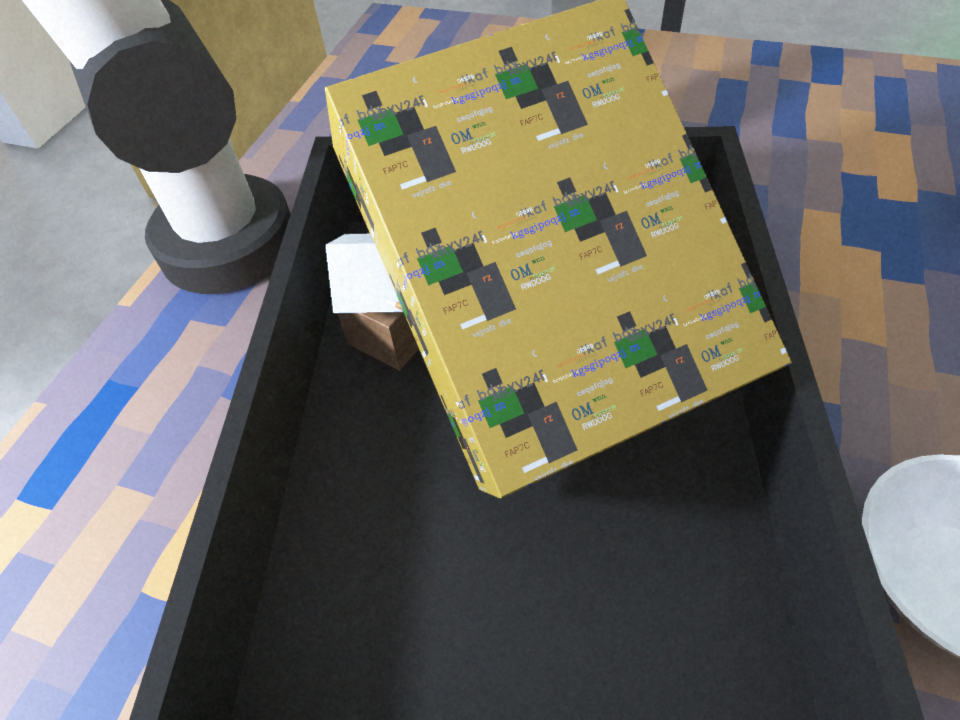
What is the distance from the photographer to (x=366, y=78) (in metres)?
0.309

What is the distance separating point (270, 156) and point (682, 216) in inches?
16.51

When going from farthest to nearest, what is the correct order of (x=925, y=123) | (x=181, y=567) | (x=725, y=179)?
(x=925, y=123)
(x=725, y=179)
(x=181, y=567)

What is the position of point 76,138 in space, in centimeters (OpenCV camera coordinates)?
(-106.8, -58.7, 177.8)

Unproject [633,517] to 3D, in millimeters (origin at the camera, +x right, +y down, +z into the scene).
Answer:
(86, 88, 376)

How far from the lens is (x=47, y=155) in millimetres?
1738

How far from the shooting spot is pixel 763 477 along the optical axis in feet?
1.253

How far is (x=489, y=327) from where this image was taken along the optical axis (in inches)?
11.92

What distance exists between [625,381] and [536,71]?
0.154 meters

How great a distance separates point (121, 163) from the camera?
1.698 metres

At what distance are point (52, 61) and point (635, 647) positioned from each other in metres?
2.054

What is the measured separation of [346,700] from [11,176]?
6.136 feet

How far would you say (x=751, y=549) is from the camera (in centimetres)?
36.1

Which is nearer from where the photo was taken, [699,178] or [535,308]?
[535,308]

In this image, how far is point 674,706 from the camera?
0.317 metres

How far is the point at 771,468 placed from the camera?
0.369 metres

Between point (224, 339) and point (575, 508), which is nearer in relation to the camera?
point (575, 508)

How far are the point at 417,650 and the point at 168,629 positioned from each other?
0.120 metres

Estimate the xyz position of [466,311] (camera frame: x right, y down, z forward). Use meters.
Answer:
(-0.006, -0.022, 0.302)

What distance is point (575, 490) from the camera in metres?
0.388

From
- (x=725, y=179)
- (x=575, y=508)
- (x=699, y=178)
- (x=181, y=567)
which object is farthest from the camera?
(x=725, y=179)

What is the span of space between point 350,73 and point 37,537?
1.671ft
